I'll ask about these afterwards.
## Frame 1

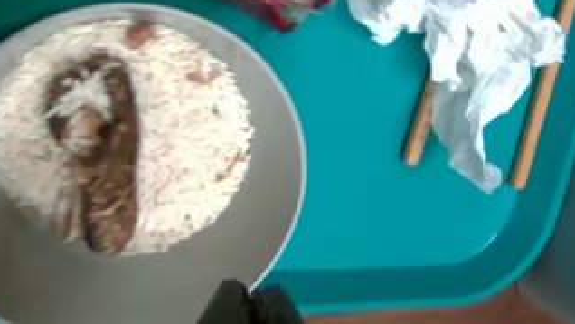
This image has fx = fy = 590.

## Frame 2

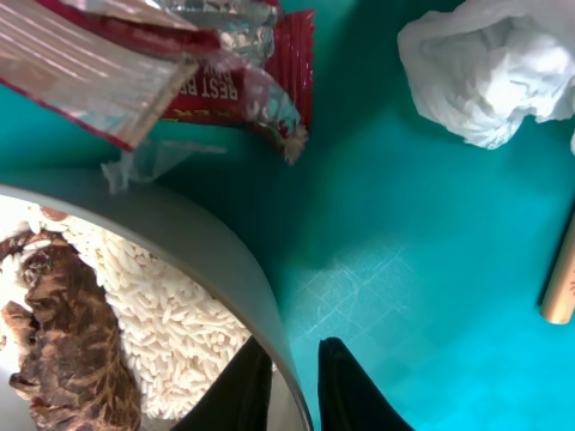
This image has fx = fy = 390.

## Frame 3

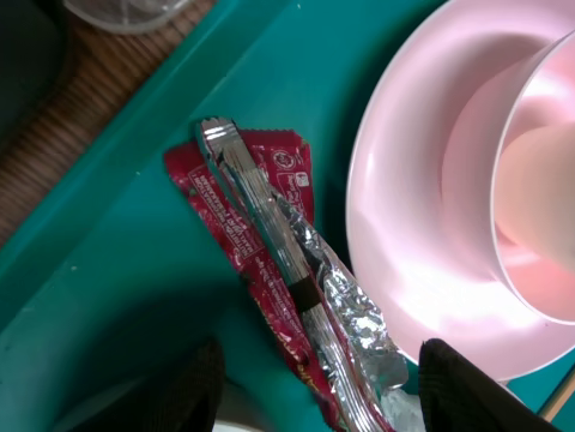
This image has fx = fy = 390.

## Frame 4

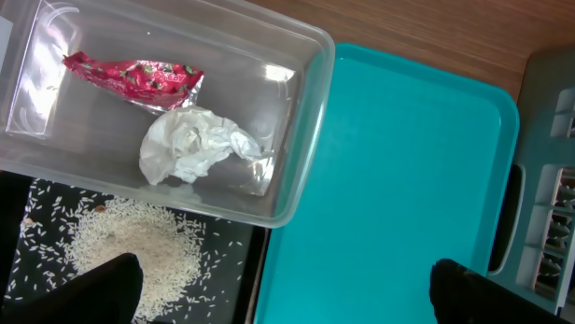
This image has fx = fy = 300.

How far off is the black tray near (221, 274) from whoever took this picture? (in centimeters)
36.5
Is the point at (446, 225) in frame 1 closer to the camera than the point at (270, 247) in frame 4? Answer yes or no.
yes
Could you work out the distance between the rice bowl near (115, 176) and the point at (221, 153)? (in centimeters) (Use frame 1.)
4.4
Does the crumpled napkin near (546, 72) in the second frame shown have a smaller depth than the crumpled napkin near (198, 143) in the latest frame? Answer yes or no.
yes
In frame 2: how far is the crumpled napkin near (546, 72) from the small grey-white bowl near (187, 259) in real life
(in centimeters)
7.7
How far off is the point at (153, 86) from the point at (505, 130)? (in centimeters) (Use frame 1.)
17.6
